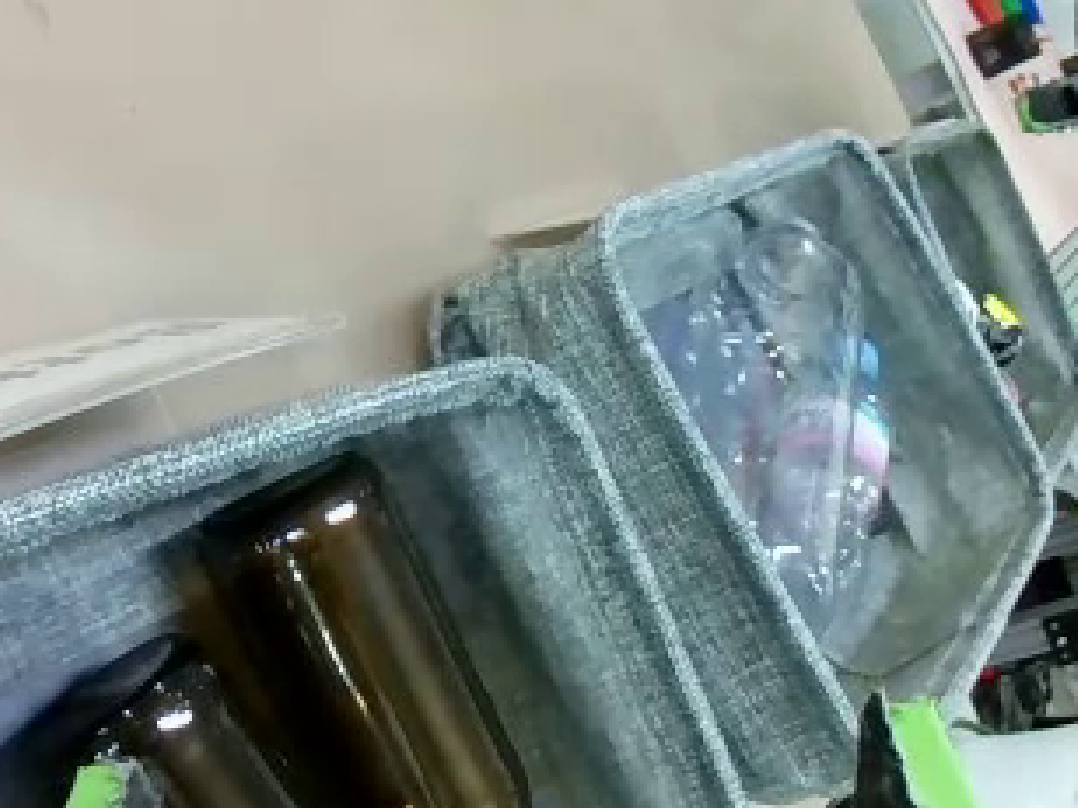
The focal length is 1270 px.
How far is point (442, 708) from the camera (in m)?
0.335
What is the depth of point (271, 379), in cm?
39.8
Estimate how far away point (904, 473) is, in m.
0.639
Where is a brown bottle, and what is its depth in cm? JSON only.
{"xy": [320, 578], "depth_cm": 32.3}
